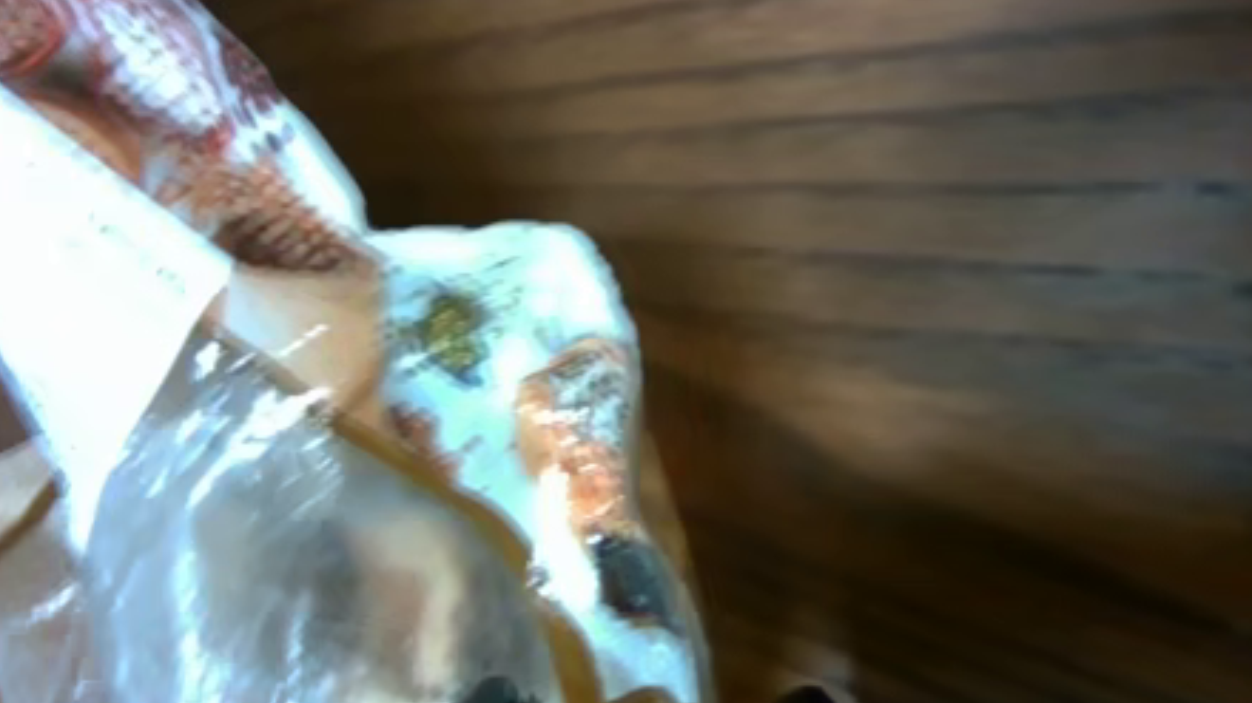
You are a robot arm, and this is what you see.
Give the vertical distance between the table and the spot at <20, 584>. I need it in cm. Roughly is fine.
roughly 3 cm

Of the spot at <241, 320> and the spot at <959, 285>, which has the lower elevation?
the spot at <959, 285>

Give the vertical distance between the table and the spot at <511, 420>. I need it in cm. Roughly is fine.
roughly 2 cm

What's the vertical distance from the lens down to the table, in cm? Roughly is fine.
roughly 9 cm

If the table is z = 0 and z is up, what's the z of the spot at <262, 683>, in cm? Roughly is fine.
roughly 4 cm

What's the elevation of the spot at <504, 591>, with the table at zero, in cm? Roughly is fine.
roughly 2 cm

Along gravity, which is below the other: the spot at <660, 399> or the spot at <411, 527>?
the spot at <660, 399>

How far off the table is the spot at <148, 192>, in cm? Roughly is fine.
roughly 4 cm

